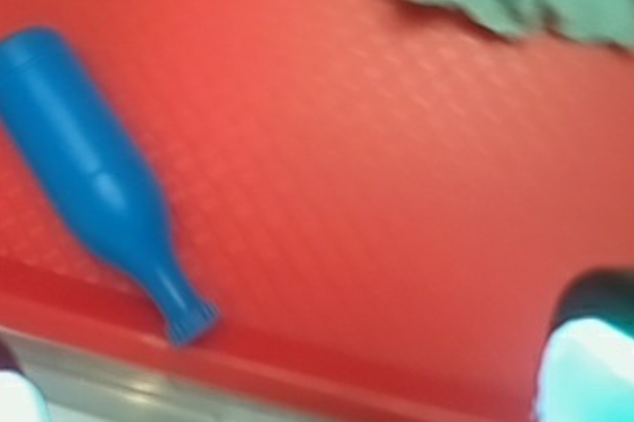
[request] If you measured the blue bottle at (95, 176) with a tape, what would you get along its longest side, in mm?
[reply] ~112 mm
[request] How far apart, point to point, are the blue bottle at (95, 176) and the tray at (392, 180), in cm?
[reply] ~9.4 cm
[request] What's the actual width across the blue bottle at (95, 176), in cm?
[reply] ~3.2 cm
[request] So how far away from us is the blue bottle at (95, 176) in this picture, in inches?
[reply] ~8.2 in
